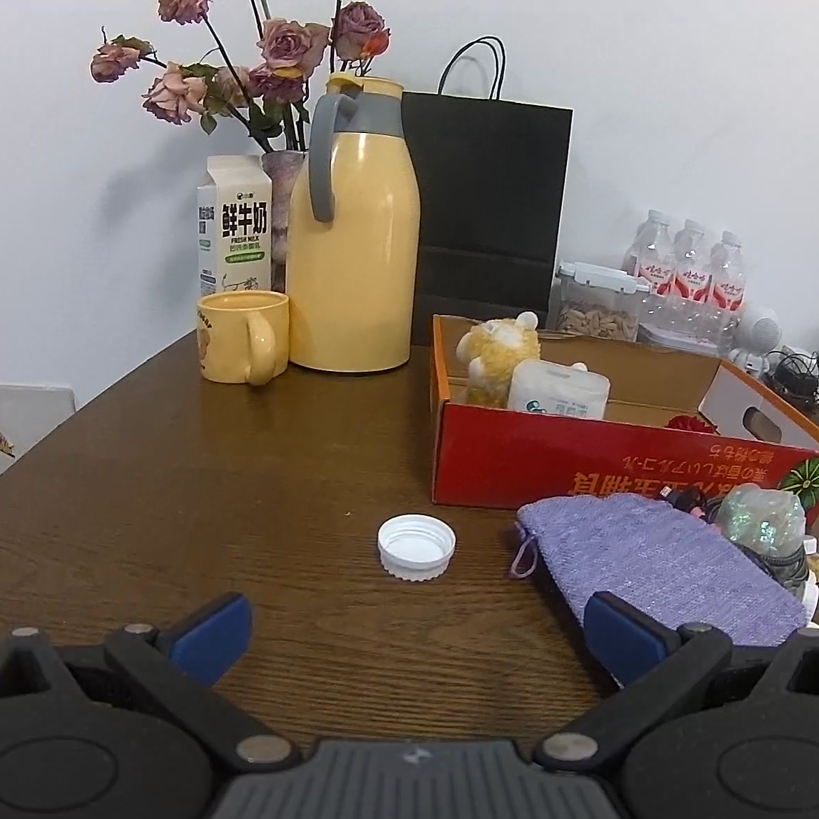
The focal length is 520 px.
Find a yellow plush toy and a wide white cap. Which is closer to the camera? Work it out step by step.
Yellow plush toy: pixel (493, 346), depth ≈ 35.5 cm
Wide white cap: pixel (416, 544), depth ≈ 27.4 cm
Comparison: 27.4 < 35.5
Answer: wide white cap
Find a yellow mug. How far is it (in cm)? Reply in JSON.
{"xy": [241, 327], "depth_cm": 45.6}
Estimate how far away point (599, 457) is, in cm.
31.4
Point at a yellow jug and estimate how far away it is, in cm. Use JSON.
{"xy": [353, 204], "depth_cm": 45.0}
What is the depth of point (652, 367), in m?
0.52
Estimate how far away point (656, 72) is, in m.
0.54
